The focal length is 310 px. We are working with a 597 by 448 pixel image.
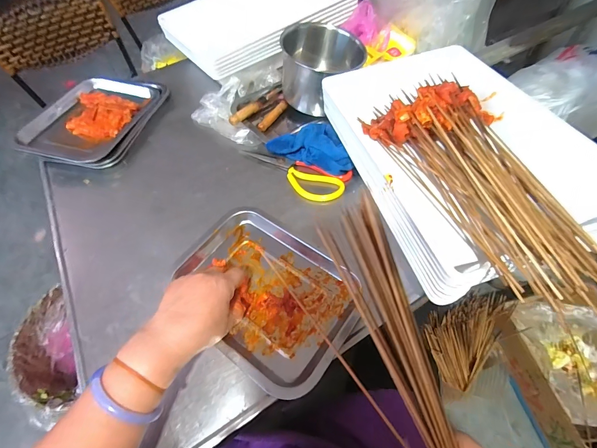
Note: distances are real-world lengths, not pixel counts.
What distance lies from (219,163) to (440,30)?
1.732 feet

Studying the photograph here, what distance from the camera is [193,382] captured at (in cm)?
38.1

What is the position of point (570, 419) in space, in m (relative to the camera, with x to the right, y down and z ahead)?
(0.587, 0.421, 0.633)

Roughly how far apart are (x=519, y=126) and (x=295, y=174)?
35.5 cm

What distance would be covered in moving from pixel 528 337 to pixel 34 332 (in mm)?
1140

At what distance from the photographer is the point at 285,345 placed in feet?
1.286

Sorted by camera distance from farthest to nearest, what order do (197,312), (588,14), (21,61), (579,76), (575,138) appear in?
(21,61) > (588,14) > (579,76) > (575,138) > (197,312)

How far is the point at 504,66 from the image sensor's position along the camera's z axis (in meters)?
1.225

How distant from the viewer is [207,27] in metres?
0.746

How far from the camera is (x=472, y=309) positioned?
0.612 meters

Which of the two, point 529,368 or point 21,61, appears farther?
point 21,61

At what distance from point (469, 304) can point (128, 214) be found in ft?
2.178

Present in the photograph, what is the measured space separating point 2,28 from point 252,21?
2.616ft

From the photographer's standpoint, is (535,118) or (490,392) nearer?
(535,118)

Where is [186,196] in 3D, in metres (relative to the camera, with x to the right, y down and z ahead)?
(-0.192, -0.048, 0.546)

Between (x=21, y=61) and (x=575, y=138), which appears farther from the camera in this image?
(x=21, y=61)

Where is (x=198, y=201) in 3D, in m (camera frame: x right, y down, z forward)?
(-0.169, -0.039, 0.534)

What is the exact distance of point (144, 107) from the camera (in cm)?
67.4

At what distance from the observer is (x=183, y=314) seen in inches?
13.04

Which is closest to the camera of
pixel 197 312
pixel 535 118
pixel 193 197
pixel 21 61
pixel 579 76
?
pixel 197 312

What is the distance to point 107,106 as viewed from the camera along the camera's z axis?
653mm

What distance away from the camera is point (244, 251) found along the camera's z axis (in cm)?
47.5

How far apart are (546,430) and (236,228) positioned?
2.839 feet
